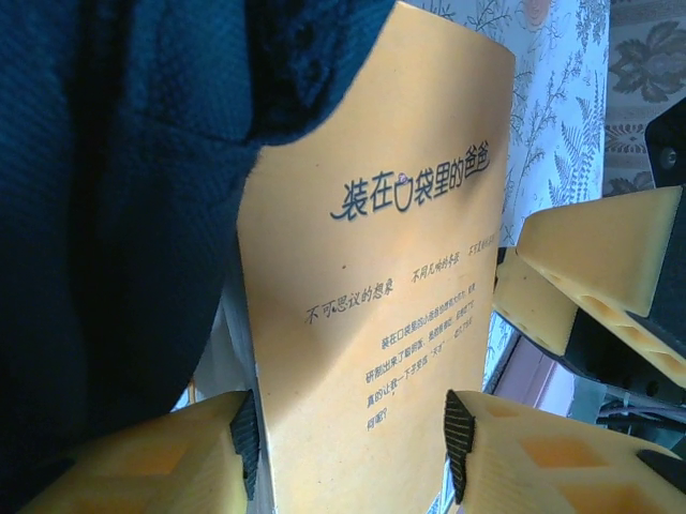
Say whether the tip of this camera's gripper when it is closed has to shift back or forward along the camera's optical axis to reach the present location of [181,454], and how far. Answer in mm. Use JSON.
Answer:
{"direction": "back", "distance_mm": 28}

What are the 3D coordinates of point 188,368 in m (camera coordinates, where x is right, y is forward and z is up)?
(-0.030, 0.079, -0.021)

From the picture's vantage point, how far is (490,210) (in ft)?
0.528

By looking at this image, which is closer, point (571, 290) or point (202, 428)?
point (202, 428)

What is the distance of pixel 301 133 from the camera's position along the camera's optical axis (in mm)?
81

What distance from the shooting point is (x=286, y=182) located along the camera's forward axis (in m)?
0.085

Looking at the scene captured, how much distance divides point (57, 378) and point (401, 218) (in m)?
0.084

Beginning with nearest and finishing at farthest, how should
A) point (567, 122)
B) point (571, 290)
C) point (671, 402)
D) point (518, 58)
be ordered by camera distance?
point (571, 290), point (671, 402), point (518, 58), point (567, 122)

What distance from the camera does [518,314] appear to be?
0.654 feet

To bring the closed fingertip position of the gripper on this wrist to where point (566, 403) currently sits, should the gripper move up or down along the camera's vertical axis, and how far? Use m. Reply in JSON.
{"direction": "down", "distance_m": 0.067}

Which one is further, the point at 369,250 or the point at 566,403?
the point at 566,403

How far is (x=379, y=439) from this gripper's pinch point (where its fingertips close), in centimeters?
4.5

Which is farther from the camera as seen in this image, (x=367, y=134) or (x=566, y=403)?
(x=566, y=403)

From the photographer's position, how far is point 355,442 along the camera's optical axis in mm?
120

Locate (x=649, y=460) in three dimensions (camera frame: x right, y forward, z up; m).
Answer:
(0.044, 0.061, -0.030)

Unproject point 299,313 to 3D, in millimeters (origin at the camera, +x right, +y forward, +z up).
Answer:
(-10, 92, -12)

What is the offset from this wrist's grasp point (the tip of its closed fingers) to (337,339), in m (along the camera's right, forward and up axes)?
(-0.004, 0.010, 0.014)

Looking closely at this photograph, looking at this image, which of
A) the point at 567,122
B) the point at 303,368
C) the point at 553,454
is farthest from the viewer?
the point at 567,122

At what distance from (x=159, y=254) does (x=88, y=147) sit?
0.019 meters

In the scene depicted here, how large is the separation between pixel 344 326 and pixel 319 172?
3.9 centimetres

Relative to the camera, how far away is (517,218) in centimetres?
23.7

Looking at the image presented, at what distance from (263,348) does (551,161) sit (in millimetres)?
244

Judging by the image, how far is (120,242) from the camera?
6.5 cm

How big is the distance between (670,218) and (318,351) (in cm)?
9.3

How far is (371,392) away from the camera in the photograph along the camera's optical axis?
0.121 m

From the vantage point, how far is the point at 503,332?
253mm

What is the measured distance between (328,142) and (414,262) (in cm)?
4.9
